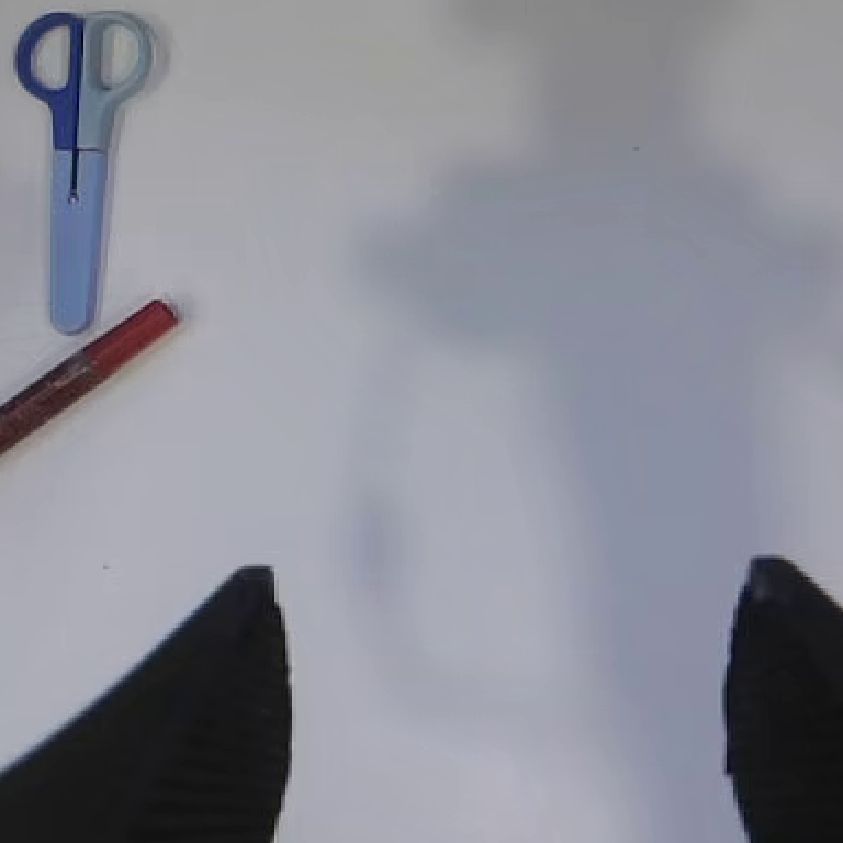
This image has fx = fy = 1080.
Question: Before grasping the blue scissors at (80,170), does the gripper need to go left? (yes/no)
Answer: Yes.

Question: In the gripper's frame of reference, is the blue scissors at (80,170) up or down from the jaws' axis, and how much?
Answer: 1.1 in down.

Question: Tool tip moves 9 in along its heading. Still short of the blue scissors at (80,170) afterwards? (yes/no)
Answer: Yes.

